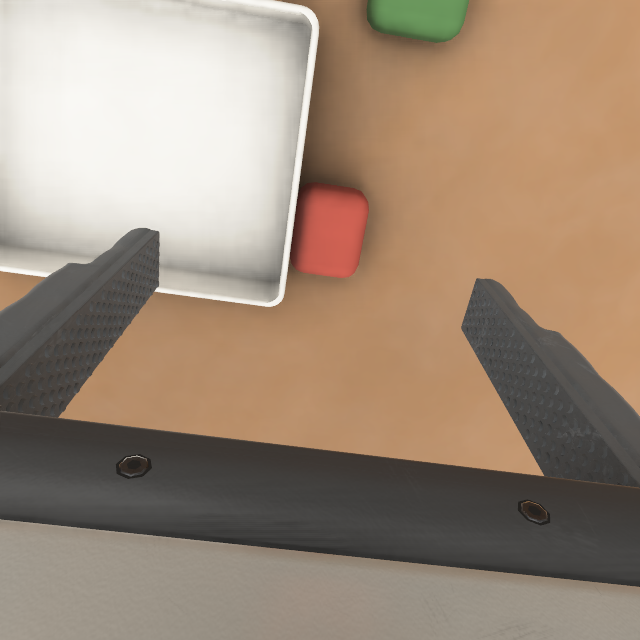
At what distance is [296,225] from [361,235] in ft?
0.106

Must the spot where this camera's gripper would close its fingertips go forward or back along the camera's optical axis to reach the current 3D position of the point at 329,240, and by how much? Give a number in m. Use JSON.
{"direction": "forward", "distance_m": 0.036}

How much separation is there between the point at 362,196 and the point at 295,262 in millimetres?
46

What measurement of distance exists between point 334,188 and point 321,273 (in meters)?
0.042

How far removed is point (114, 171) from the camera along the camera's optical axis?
0.826 feet

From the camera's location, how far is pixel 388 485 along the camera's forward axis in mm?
75

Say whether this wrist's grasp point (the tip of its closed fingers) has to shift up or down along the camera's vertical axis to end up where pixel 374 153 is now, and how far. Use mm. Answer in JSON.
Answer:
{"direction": "up", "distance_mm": 68}

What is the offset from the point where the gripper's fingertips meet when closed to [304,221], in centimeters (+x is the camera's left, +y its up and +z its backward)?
(0.6, 3.1, -3.3)

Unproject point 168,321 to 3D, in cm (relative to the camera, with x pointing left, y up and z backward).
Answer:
(8.8, -0.1, -29.0)

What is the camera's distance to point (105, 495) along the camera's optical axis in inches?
2.56

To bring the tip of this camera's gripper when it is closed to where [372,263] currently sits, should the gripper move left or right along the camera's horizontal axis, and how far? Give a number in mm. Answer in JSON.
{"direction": "right", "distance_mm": 30}

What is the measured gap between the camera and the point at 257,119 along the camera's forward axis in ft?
0.795

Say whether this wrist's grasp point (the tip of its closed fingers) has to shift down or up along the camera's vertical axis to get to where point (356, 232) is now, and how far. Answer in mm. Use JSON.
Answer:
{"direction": "up", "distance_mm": 27}

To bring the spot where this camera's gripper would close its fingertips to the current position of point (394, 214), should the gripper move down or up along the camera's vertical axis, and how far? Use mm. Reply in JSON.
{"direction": "up", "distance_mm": 40}

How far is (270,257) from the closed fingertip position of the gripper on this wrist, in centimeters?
7.1

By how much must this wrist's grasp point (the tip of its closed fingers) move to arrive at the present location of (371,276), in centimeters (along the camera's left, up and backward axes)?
(-3.0, 0.8, -7.3)

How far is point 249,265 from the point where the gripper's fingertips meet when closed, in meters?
0.077

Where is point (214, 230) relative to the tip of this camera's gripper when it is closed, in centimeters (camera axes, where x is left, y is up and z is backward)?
(5.5, 3.1, -5.7)

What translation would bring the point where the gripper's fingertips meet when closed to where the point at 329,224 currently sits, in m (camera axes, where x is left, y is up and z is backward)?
(-0.006, 0.030, -0.033)

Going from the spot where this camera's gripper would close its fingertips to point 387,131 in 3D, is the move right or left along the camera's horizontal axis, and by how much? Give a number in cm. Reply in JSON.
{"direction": "right", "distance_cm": 3.5}
